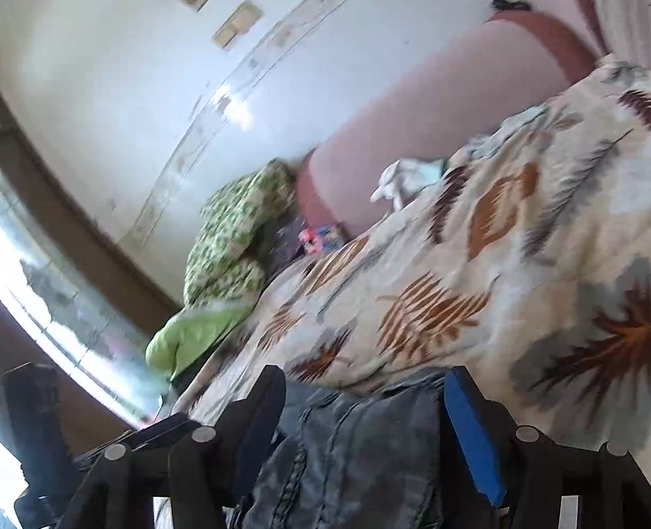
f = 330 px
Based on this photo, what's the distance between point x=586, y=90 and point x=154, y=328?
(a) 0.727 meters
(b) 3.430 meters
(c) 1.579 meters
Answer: c
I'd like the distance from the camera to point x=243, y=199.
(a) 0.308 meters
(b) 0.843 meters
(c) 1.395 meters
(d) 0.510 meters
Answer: b
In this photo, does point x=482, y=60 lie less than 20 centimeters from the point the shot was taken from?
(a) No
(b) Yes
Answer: a
